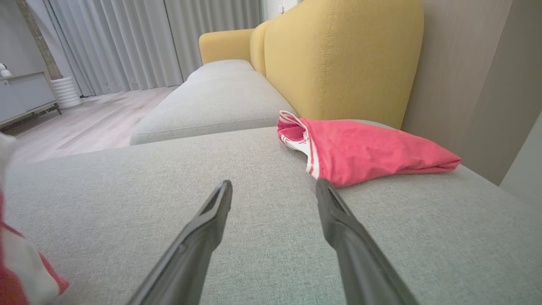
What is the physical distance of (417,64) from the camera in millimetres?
593

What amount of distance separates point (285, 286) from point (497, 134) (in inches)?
28.00

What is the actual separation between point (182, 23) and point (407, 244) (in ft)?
13.114

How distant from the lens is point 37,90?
2.194 meters

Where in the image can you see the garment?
(17, 271)

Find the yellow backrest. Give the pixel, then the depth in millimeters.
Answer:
[338,59], 542 millimeters

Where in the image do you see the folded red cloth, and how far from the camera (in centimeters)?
(364, 150), 29.1 centimeters

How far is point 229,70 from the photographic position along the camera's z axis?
4.825 feet

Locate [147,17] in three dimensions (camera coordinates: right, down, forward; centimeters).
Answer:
(-181.3, -225.0, 298.8)

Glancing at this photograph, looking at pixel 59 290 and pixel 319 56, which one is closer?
pixel 59 290

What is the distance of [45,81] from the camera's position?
90.79 inches

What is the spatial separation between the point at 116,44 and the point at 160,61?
0.634 m

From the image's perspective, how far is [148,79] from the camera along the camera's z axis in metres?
3.411

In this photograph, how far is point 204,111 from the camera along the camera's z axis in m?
0.689

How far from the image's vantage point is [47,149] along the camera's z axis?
149.3cm

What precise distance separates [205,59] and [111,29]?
1690 mm

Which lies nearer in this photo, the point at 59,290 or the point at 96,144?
the point at 59,290

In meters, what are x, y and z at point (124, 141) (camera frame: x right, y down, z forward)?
(-1.052, -0.202, 1.485)

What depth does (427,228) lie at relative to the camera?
0.695 ft

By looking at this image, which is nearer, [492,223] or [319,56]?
[492,223]
